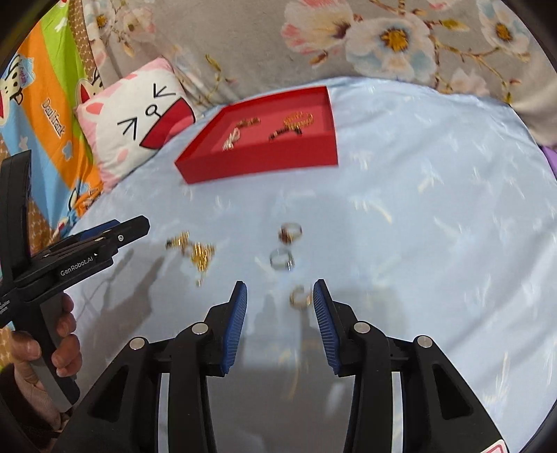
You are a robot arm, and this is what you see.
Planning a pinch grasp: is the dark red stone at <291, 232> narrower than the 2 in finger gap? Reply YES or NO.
YES
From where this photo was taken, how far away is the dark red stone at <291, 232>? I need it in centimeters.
Approx. 21.1 cm
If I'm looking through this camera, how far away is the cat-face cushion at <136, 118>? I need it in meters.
Approx. 0.430 m
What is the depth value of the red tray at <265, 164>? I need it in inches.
Approx. 11.0 in
